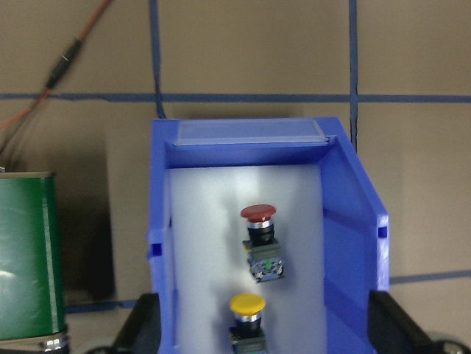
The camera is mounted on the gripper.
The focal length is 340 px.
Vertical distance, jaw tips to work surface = 0.250 metres
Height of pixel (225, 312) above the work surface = 0.032 metres
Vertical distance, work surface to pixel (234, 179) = 0.031 metres
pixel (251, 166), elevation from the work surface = 0.030 metres
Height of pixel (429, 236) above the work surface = 0.000 metres
